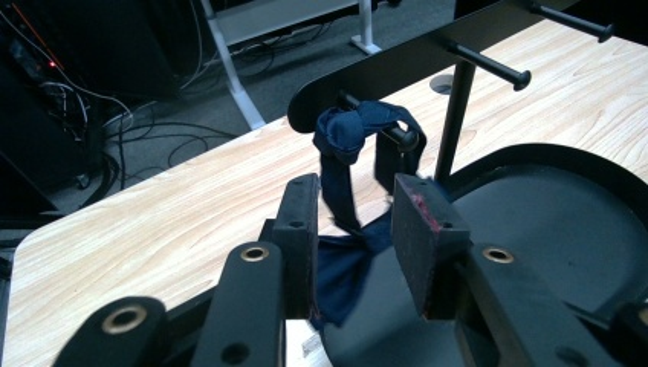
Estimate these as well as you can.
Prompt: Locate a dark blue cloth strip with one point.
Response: column 359, row 130

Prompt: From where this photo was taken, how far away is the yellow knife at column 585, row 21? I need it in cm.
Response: Yellow knife not visible

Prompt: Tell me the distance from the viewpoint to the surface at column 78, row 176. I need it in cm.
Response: 129.4

